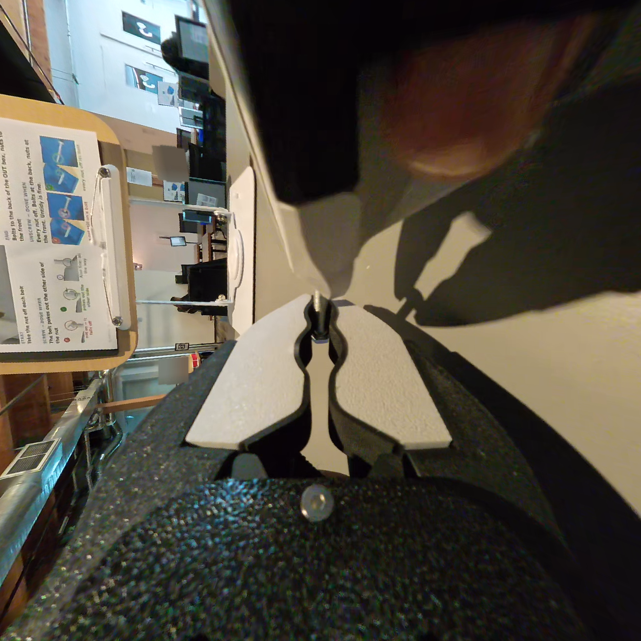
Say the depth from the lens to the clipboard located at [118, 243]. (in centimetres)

Approximately 35.8 centimetres.

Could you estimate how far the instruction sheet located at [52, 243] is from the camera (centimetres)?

Estimated at 34.5 centimetres.

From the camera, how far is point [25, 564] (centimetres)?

Point [25, 564] sits about 353.0 centimetres away.

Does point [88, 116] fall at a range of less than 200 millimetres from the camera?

no

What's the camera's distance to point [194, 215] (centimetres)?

Approximately 315.9 centimetres.

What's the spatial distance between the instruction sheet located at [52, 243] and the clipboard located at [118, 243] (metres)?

Estimated: 0.076 metres.

